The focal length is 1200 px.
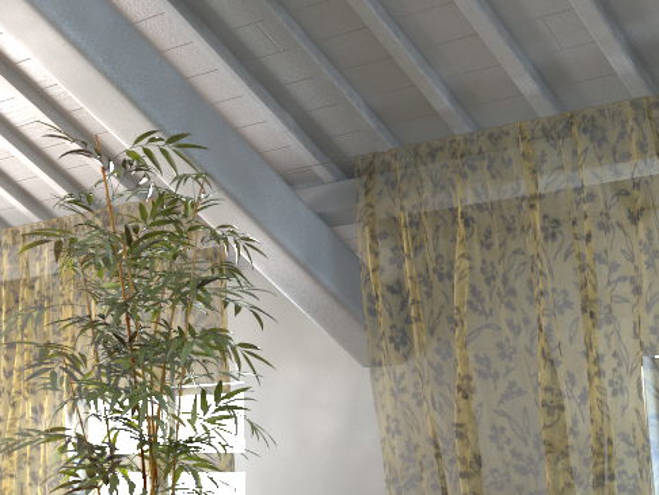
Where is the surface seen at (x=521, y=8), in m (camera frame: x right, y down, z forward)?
(0.78, -0.97, 4.88)

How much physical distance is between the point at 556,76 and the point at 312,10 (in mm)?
1085

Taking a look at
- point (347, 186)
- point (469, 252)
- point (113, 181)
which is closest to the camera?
point (347, 186)

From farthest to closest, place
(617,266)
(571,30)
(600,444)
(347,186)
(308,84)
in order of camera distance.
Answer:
1. (600,444)
2. (617,266)
3. (347,186)
4. (308,84)
5. (571,30)

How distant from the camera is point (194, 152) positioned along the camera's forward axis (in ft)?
17.5

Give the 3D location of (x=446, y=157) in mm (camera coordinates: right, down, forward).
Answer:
(1179, -909, 12199)

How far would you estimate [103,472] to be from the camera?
4.55 m

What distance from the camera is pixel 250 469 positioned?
706 cm

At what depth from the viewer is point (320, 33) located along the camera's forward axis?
5298mm

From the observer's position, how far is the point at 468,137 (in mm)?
12028

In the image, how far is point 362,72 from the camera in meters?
5.46

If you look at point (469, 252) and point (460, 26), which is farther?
point (469, 252)

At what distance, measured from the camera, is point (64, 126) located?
20.9 ft

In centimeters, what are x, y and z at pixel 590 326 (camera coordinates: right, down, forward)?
(334, 99, 1582)

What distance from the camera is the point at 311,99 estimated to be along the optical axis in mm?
5722

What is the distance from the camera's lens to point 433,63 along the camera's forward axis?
5289mm

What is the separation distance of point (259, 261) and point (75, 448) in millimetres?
1369

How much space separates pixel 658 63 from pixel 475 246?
6862 millimetres

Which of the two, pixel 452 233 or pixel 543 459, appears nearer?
pixel 543 459

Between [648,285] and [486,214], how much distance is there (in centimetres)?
188

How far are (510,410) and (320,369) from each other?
5.06 meters

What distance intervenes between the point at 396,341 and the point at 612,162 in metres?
2.84

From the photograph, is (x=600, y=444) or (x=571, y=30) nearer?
(x=571, y=30)
